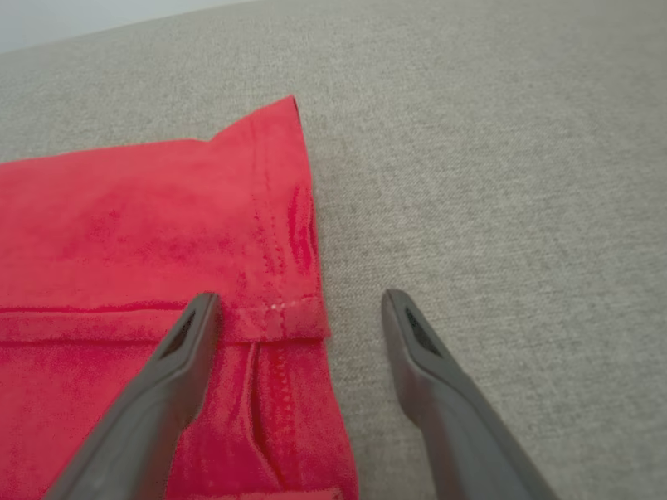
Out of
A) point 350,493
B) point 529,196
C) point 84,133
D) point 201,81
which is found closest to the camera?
point 350,493

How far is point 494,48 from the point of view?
210 mm

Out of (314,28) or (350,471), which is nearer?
(350,471)

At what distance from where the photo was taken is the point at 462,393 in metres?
0.075

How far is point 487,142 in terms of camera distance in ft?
0.517

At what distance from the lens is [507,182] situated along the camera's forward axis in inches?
5.62

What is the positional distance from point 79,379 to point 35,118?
15.9cm

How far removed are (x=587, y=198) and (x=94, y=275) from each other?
0.511ft

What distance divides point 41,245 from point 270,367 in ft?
0.279

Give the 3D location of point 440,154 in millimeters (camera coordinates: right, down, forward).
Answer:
(39, -34, 154)

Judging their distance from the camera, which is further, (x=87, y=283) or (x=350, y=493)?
(x=87, y=283)

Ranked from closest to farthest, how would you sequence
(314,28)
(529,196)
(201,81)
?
(529,196) → (201,81) → (314,28)

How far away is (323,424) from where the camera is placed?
9.3cm

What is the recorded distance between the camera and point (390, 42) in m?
0.221

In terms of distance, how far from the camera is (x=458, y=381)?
7.8 cm

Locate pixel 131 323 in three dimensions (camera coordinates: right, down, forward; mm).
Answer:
(-55, 20, 106)

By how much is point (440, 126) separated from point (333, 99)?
0.049 metres

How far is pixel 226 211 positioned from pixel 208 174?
0.022m

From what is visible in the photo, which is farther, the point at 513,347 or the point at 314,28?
the point at 314,28

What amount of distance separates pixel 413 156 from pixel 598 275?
0.072 m

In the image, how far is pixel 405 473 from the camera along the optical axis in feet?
0.283

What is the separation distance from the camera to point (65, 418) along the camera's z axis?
9.6cm

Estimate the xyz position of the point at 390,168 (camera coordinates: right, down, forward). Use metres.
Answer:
(0.020, -0.029, 0.150)
